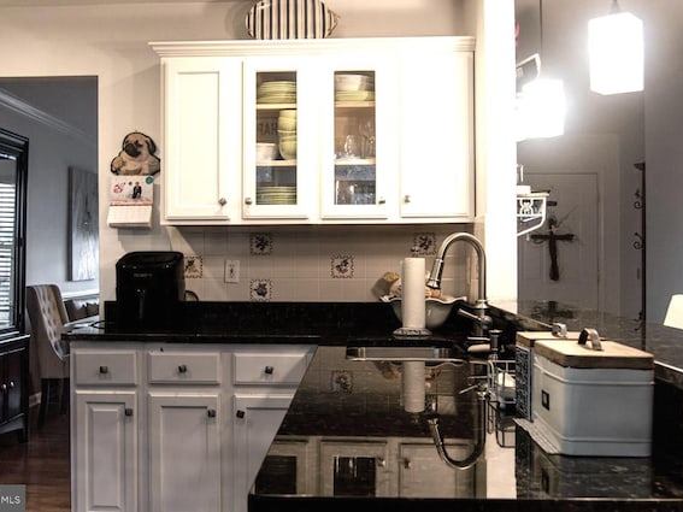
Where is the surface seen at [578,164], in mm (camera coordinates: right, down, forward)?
(2245, -867, 5652)

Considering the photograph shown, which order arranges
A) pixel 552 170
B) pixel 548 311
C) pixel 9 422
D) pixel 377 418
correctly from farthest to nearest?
pixel 552 170
pixel 9 422
pixel 548 311
pixel 377 418

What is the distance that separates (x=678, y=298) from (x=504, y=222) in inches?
31.8

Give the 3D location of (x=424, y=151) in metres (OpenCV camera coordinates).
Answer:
(0.37, -0.47, 2.68)

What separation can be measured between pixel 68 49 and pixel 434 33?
186 cm

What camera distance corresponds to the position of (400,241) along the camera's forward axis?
9.78ft

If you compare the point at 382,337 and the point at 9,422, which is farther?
the point at 9,422

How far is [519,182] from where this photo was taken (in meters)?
3.15

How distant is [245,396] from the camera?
2415mm

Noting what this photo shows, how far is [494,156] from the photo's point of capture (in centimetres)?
255

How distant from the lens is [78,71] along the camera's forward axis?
298cm

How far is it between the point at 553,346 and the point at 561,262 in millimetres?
4846

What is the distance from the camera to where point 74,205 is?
544 cm

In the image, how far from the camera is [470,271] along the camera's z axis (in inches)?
112

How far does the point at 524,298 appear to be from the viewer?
5.61 meters

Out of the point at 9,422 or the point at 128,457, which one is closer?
the point at 128,457

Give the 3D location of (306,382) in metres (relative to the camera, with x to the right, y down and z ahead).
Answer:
(-0.09, 0.32, 1.48)

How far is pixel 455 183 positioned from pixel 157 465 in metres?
1.76

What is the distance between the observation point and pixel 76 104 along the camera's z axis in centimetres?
475

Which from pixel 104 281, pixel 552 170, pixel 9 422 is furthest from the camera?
pixel 552 170

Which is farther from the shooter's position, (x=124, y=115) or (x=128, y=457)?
(x=124, y=115)

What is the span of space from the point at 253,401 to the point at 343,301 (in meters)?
0.76

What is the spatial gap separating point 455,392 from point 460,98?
1.66 metres
